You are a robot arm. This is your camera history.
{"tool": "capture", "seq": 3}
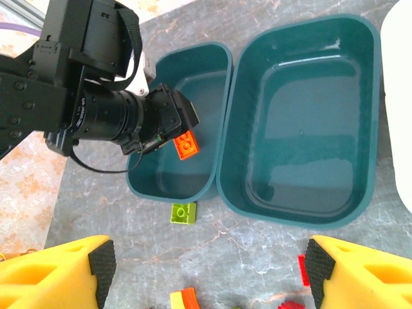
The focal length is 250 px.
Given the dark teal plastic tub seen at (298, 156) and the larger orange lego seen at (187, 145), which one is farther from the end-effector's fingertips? larger orange lego
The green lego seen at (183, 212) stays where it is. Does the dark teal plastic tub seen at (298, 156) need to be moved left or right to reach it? left
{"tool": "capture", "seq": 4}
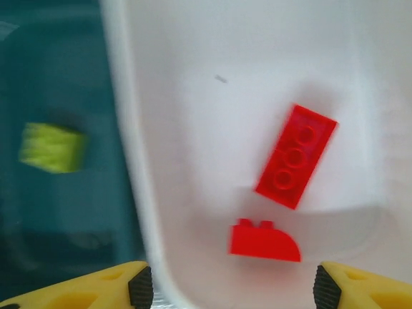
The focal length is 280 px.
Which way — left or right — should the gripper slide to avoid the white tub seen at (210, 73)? right
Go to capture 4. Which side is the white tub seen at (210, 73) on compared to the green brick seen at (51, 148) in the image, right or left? right
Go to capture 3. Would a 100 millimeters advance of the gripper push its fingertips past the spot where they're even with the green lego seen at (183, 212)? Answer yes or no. No.
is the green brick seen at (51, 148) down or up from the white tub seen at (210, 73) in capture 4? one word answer down
